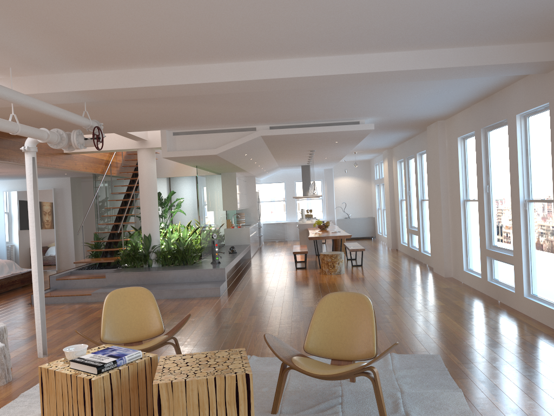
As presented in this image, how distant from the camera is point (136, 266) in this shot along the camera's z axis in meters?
9.29

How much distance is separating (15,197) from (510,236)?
37.5 ft

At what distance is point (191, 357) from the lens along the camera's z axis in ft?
10.0

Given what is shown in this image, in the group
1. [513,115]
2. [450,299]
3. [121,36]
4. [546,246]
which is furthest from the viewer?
[450,299]

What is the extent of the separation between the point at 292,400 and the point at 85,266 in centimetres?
716

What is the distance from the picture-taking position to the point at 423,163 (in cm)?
1022

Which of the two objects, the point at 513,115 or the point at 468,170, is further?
the point at 468,170

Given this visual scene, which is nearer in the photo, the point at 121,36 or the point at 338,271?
the point at 121,36

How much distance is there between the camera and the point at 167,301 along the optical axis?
744 cm

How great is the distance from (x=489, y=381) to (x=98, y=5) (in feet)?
12.8

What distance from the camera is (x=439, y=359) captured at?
4.23m

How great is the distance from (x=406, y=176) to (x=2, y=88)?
932 centimetres

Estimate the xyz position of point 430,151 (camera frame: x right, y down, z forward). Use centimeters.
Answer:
(281, -103, 877)

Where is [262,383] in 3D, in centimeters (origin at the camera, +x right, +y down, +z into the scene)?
(-12, 143, 391)

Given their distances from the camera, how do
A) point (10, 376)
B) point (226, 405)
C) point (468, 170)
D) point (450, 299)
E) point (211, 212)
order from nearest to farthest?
point (226, 405) → point (10, 376) → point (450, 299) → point (468, 170) → point (211, 212)

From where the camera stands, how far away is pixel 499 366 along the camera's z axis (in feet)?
13.2

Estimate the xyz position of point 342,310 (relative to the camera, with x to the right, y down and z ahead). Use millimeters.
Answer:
(503, 792, 3705)

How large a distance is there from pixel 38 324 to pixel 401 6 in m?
4.48

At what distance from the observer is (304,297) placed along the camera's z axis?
7.23 meters

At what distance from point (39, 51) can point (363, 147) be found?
9219mm

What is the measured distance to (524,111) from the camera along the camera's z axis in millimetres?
5386

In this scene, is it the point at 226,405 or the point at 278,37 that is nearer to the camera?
the point at 226,405

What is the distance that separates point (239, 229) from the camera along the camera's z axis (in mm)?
12566
